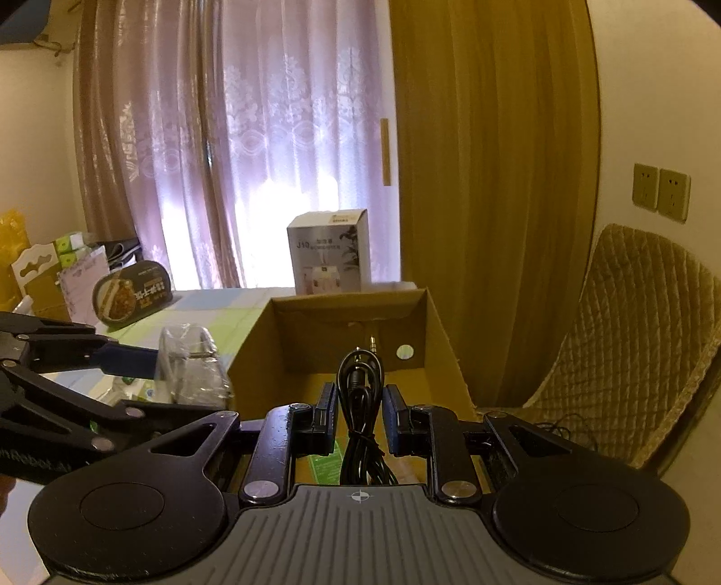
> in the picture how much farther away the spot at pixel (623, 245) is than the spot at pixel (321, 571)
0.478 metres.
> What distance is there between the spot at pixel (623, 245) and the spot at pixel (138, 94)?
2.096 metres.
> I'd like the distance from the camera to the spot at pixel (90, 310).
1.140 metres.
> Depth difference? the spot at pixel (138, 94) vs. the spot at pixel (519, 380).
0.304 metres.
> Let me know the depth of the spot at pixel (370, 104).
1.282 metres.
